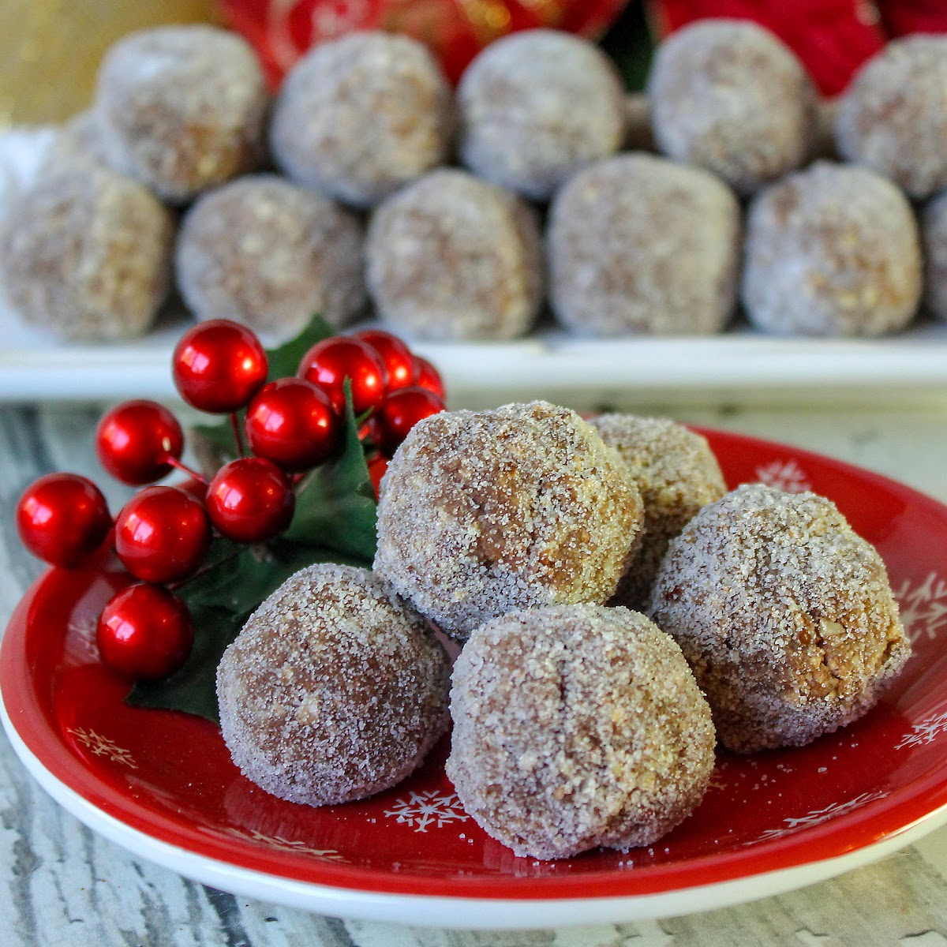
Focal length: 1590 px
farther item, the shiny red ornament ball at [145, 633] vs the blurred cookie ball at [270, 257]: The blurred cookie ball.
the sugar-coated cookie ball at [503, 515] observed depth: 0.169 metres.
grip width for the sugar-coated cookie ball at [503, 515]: 0.028 metres.
